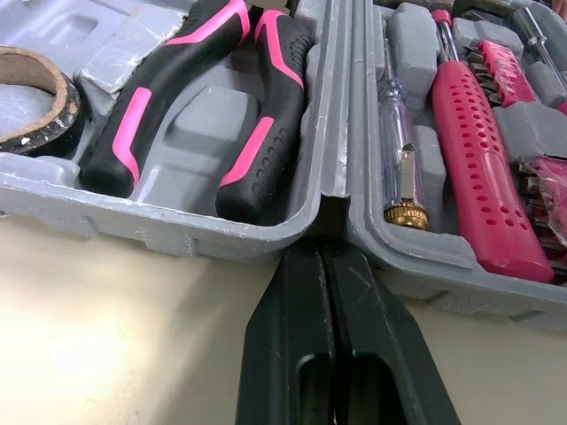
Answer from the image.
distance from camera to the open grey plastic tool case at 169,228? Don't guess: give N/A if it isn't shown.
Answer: 3.1 inches
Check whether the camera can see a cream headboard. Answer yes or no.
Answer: no
